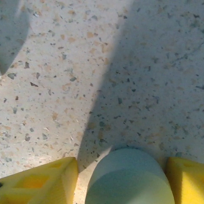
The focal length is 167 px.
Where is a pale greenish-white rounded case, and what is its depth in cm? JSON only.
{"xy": [129, 178], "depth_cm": 6.9}
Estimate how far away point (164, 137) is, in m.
0.089
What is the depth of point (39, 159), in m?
0.094
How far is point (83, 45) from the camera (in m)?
0.081
